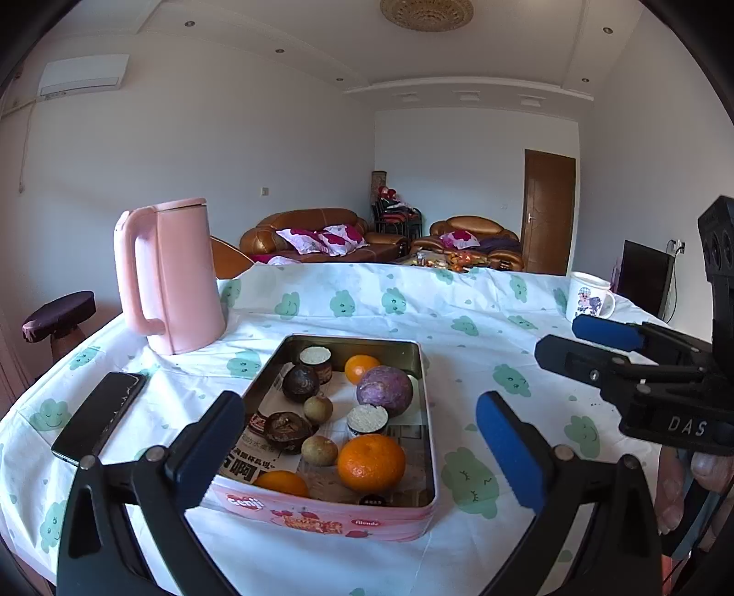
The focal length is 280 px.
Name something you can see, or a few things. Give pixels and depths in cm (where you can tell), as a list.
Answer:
- black phone (101, 412)
- purple passion fruit (385, 390): 22.7 cm
- pink tin (321, 514): 12.7 cm
- pink kettle (169, 274): 31.1 cm

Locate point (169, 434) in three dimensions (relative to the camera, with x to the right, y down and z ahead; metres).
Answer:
(-0.178, 0.113, 0.201)

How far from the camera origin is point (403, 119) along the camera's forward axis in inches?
156.67

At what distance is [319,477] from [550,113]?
5.066 meters

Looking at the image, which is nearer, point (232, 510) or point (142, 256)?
point (232, 510)

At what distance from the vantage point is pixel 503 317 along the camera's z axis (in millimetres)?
472

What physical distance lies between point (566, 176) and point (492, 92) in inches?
66.57

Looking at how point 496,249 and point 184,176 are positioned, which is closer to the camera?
point 184,176

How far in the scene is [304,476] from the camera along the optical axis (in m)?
0.185

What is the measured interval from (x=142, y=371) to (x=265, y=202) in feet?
9.494

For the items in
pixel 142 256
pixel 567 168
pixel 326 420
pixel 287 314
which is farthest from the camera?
pixel 567 168

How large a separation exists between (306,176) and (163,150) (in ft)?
6.242

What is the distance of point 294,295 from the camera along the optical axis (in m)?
0.488

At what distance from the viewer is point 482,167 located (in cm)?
367.3

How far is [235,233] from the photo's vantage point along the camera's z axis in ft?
8.327

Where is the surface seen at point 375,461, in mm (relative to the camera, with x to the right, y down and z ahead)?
(10, 97, 165)

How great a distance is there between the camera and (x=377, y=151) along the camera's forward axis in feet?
14.515

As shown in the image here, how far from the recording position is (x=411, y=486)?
0.178m
